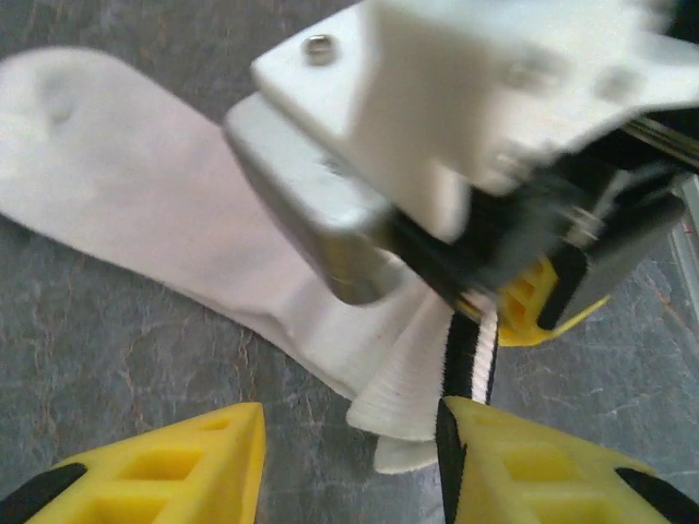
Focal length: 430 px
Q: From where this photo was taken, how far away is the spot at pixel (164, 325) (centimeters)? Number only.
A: 14.5
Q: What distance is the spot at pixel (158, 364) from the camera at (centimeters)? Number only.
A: 13.8
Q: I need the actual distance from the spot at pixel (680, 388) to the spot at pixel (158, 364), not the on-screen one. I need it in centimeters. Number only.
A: 22.1
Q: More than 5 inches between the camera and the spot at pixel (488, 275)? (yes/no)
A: No.
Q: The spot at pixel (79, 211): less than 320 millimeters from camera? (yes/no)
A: Yes.
